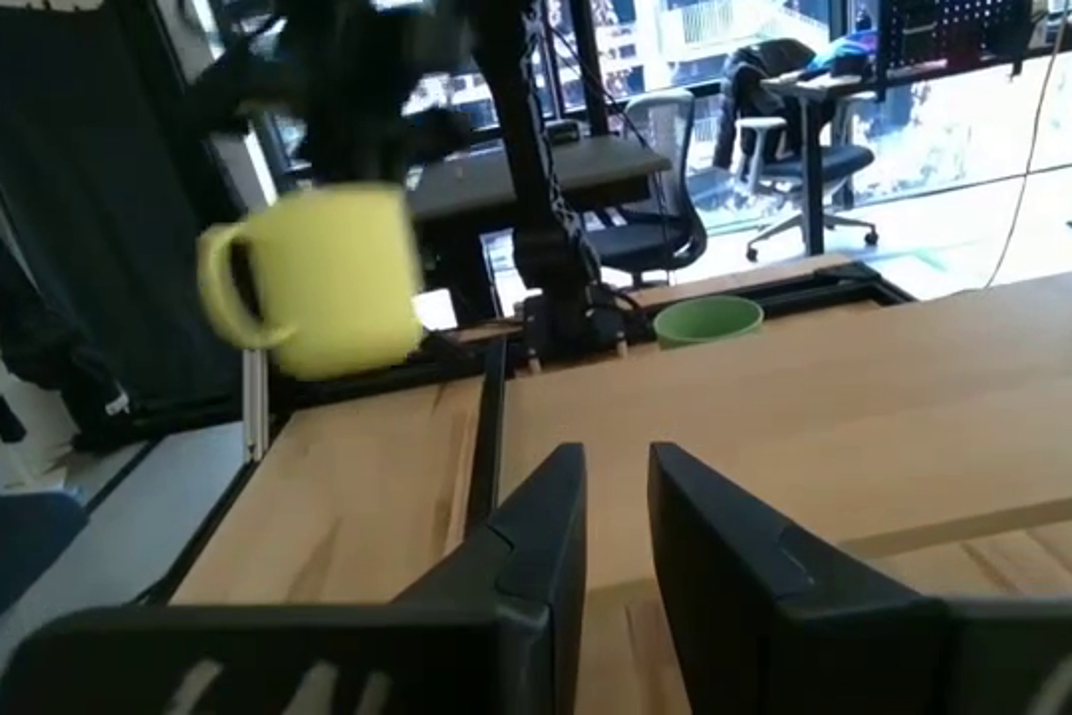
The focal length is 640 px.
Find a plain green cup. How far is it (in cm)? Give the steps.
Position in the image: (711, 318)
Opposite edges: (656, 329), (761, 308)
Span in pixels = sqrt((761 - 656)^2 + (329 - 308)^2) = 107 px
True span: about 9.0 cm
Distance = focal length * true span / span in pixels = 640 * 9.0 / 107 = 53.8 cm
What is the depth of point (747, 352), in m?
0.404
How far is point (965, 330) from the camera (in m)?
0.376
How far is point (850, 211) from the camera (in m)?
3.607
